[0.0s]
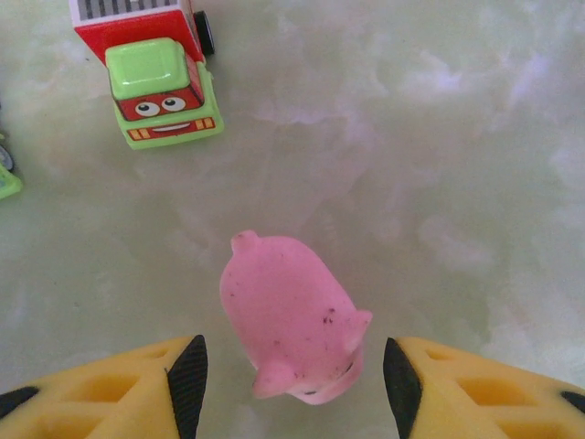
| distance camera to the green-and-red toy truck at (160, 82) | 0.091 m |
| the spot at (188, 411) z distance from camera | 0.081 m |
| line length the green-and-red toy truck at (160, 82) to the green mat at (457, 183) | 0.095 m |
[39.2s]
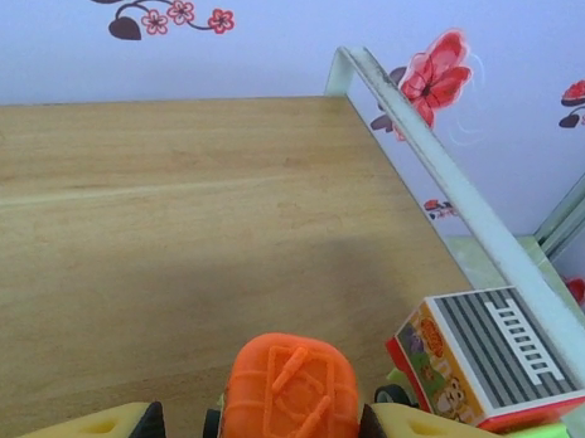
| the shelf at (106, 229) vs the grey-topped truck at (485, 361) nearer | The grey-topped truck |
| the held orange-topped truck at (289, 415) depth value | 0.086 m |
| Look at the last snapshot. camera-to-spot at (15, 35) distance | 0.378 m |
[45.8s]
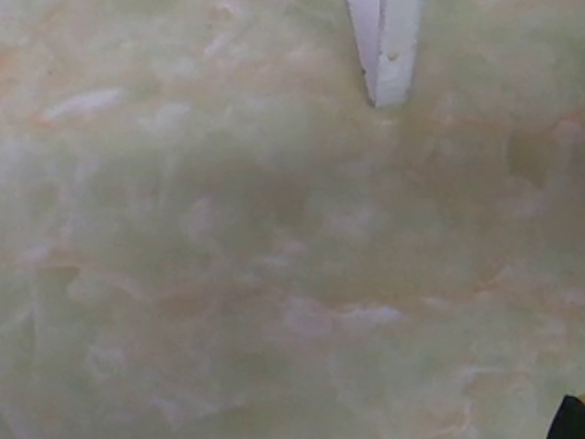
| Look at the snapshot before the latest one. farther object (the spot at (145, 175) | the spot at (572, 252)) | The spot at (572, 252) |
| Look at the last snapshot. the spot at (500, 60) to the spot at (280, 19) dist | 0.080 m |
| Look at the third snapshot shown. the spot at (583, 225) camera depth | 0.236 m |
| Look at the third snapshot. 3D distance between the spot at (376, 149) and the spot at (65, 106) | 0.112 m |
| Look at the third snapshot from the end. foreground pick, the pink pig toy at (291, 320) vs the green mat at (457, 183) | The pink pig toy |
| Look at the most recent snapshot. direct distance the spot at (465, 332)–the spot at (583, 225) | 0.052 m |
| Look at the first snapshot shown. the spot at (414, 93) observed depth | 0.122 m |
